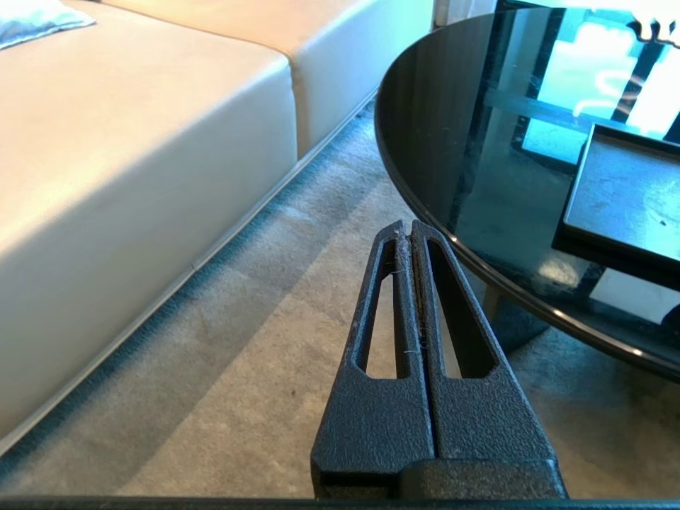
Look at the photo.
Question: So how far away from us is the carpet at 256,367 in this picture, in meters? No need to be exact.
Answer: Depth: 0.92 meters.

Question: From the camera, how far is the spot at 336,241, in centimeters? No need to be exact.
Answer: The spot at 336,241 sits about 116 centimeters away.

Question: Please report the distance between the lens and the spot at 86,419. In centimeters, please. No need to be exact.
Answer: I'd estimate 86 centimeters.

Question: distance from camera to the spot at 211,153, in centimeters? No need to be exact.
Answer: Roughly 83 centimeters.

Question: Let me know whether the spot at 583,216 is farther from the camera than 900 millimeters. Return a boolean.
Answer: false

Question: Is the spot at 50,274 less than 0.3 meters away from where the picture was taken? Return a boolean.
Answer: false

